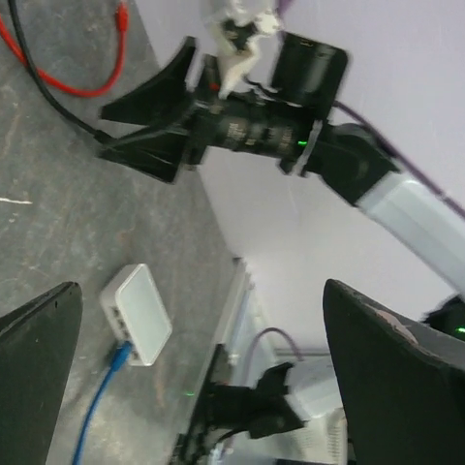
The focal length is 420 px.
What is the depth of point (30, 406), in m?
0.10
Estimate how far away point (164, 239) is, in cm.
58.0
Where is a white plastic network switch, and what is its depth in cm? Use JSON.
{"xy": [131, 299], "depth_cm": 45.6}
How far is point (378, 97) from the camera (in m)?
0.60
